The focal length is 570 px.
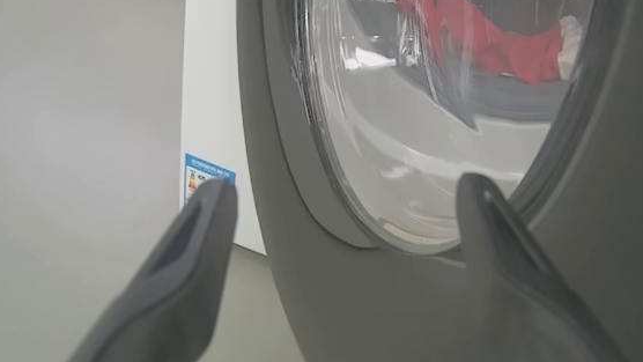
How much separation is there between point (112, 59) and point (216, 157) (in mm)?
533

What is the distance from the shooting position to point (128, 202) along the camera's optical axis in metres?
0.793

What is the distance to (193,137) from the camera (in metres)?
0.651

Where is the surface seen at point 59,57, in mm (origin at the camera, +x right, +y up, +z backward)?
(-481, 227, -1045)

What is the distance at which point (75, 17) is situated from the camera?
1170mm

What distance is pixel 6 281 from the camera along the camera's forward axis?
26.26 inches

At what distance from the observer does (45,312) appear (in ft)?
2.116

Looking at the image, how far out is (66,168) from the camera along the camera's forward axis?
828 millimetres

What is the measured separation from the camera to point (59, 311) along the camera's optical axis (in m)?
0.647

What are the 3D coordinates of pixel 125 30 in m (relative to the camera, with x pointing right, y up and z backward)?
(-0.401, 0.308, -1.158)

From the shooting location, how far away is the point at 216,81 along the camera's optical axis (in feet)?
1.942
